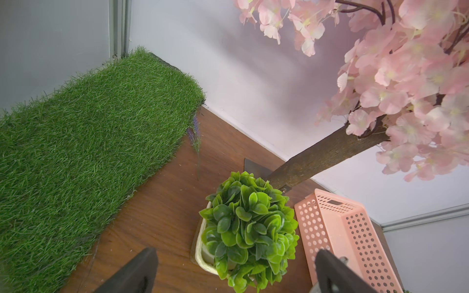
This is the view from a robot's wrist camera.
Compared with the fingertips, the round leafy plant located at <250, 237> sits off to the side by 0.02 metres to the right.
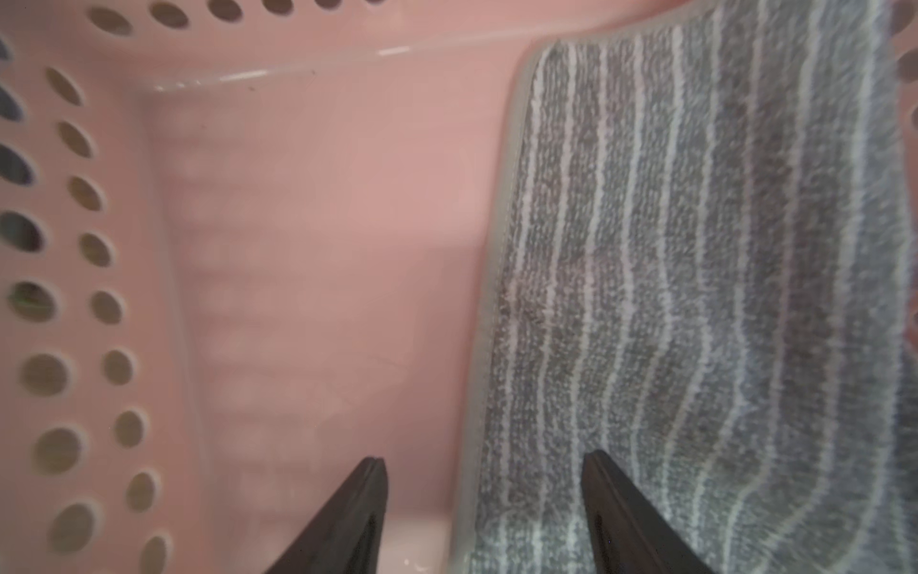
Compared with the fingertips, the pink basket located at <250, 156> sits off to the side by 0.07 metres to the left.
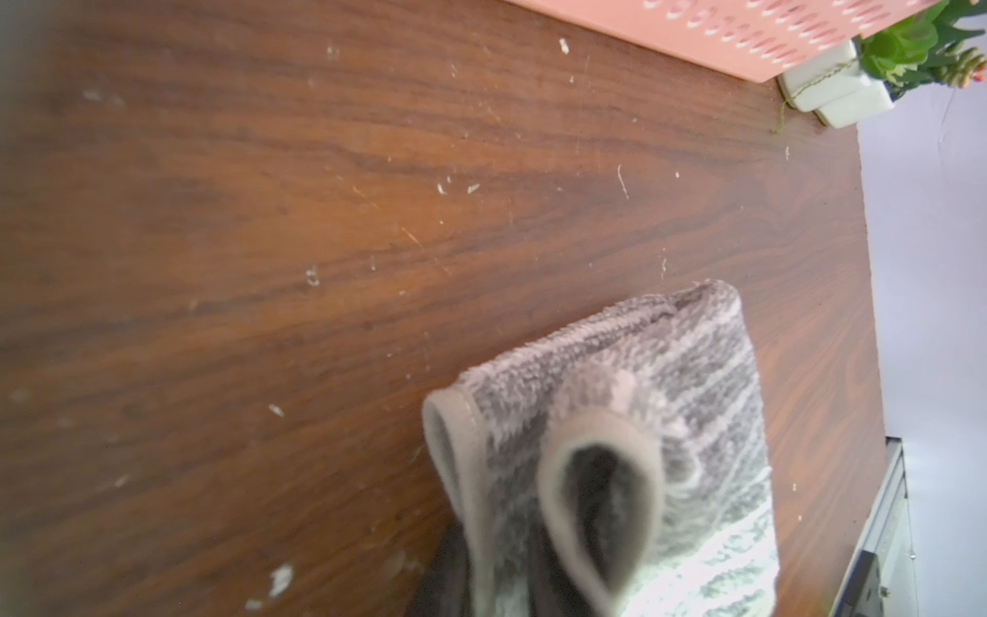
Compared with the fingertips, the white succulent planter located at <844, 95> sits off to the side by 0.25 metres to the right.
